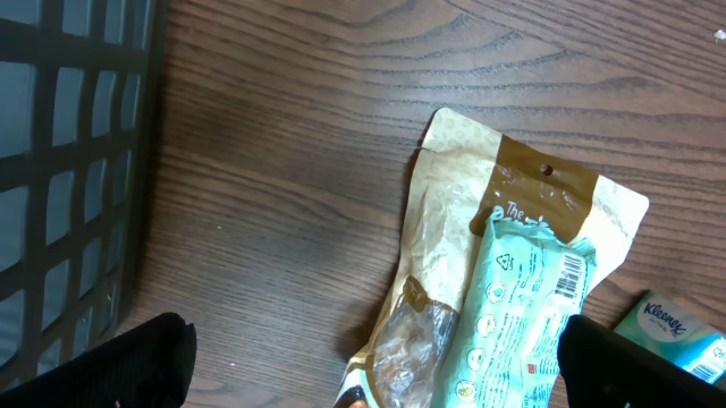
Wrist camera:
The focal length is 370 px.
If a spotlight crossed the photo starting at the right edge, would it light the teal packet near (516,300) after or before lighting the centre? Answer: before
Would the teal packet near (516,300) sit on the left once the photo is rotated through 180 degrees? Answer: yes
